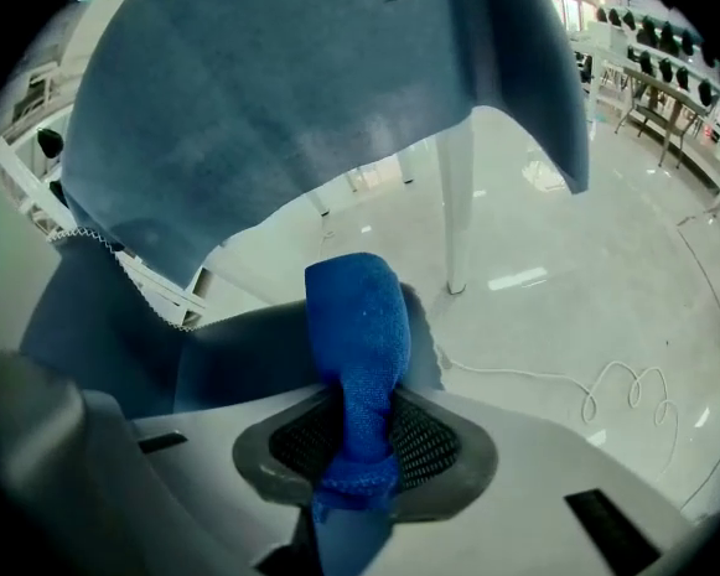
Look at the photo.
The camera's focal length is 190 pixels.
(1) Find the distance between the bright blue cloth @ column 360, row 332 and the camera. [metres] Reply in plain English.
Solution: Estimated at 0.103 meters.
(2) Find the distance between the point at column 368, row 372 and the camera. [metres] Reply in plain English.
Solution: Estimated at 0.094 meters.
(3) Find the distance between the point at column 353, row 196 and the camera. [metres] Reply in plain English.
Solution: Estimated at 1.054 meters.
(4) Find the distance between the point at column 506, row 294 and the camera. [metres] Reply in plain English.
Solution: Estimated at 0.482 meters.
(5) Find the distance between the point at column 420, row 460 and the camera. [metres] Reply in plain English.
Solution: Estimated at 0.064 meters.
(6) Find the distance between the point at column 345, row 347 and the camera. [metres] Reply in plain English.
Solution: Estimated at 0.103 meters.
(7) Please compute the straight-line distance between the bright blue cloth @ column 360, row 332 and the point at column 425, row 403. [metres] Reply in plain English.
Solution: Around 0.050 meters, point to point.
